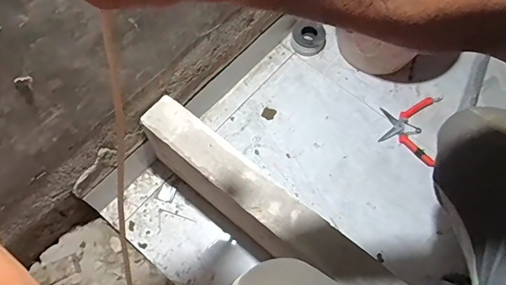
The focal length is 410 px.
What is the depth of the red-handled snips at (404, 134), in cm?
97.8
